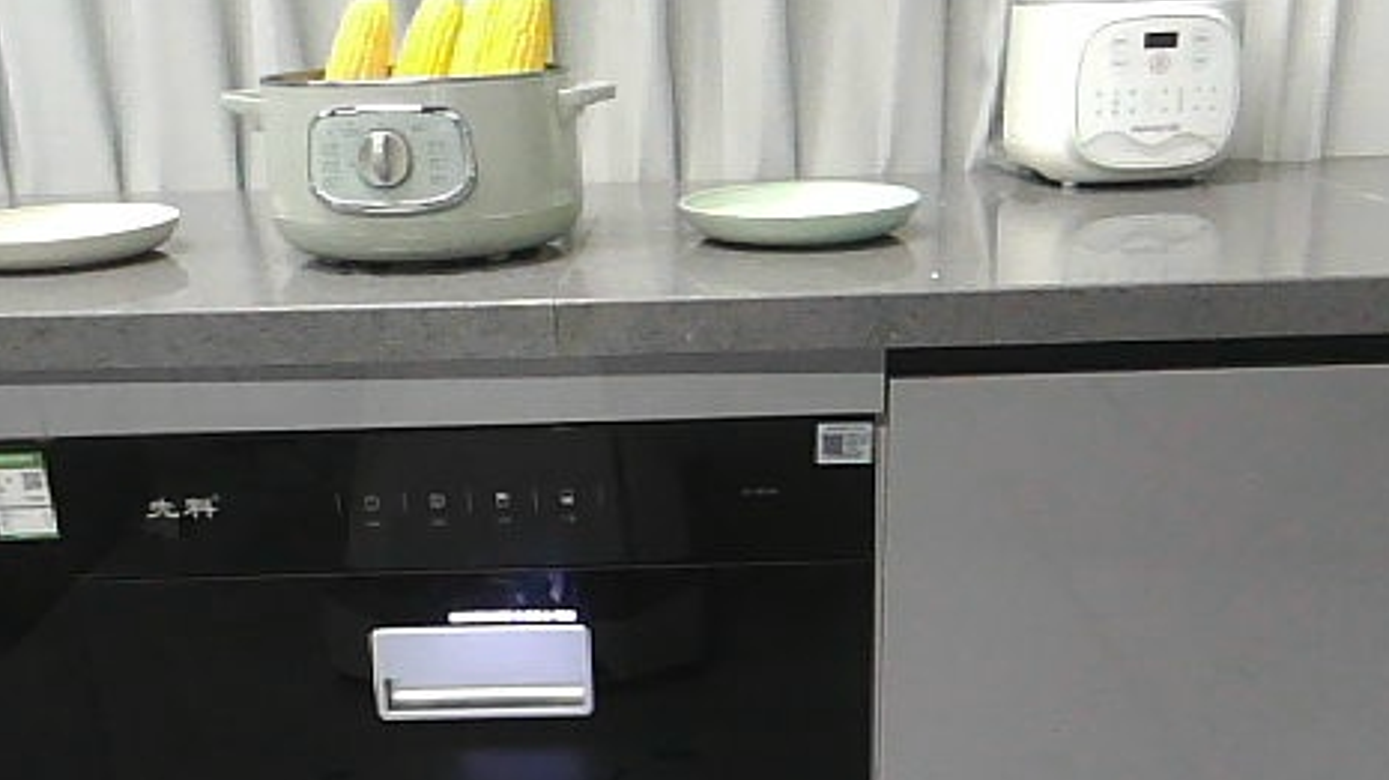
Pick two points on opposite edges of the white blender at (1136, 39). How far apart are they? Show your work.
Actual size: about 19.5 cm
Edges: (1011, 36), (1238, 42)
Size in pixels = sqrt((1238 - 1011)^2 + (42 - 36)^2) = 227 px
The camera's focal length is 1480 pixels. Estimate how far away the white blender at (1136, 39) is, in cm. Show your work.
Depth = focal length * actual size / size in pixels = 1480 * 19.5 / 227 = 127.1 cm
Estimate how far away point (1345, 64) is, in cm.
148.9
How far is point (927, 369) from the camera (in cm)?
99.7
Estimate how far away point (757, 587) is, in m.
1.071
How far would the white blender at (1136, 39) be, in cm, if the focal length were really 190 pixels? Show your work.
Depth = focal length * actual size / size in pixels = 190 * 19.5 / 227 = 16.3 cm
